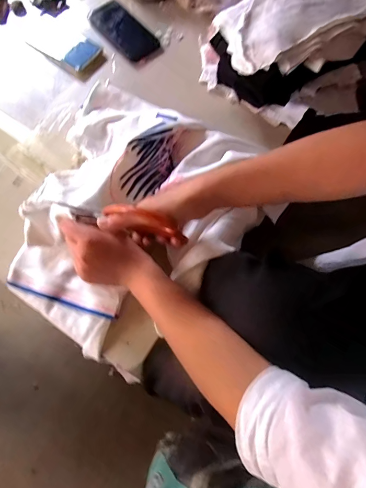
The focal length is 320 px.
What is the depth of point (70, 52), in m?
0.593
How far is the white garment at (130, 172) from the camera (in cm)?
46.7
